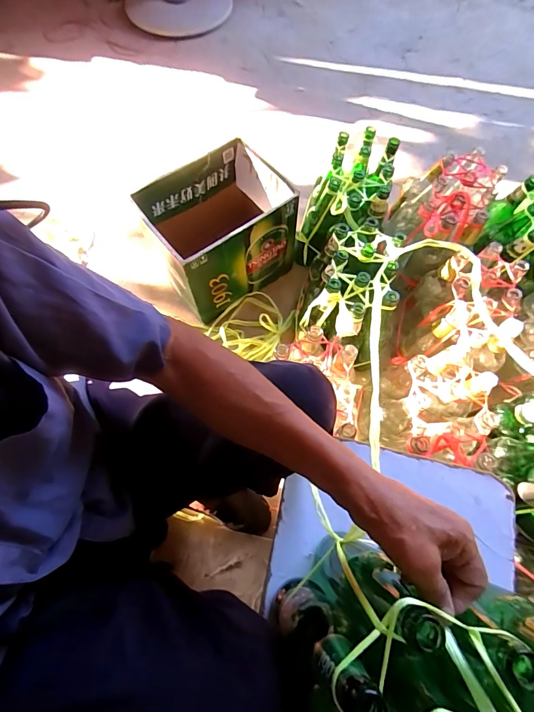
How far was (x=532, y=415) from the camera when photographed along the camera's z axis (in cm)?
63.0

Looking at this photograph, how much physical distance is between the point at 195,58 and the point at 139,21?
23.3 cm

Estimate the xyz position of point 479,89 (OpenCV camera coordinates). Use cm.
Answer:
(67.9, -85.1, 118.9)

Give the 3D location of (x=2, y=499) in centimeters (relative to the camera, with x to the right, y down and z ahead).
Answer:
(-19.3, 10.4, 27.1)

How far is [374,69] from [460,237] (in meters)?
0.845

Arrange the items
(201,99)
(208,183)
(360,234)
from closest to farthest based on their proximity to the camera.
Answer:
(360,234) < (208,183) < (201,99)

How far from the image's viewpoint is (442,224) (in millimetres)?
765

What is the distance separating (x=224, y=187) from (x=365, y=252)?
38.9 cm

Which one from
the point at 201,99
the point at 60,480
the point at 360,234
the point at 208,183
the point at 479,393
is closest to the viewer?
the point at 60,480

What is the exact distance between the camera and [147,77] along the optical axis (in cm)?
120.4

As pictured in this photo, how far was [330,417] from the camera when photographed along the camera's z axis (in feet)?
1.346

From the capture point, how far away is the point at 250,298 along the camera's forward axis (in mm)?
935

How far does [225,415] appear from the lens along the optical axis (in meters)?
0.362

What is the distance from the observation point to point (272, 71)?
4.090 feet

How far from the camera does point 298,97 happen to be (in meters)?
1.210

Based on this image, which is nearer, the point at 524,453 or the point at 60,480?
the point at 60,480

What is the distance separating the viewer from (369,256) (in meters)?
0.718

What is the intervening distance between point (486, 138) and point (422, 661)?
4.431 feet

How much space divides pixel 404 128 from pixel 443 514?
3.866 ft

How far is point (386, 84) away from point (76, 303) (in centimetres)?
142.9

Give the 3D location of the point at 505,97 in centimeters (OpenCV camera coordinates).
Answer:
(75.0, -81.3, 116.9)

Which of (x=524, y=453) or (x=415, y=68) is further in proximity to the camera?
(x=415, y=68)
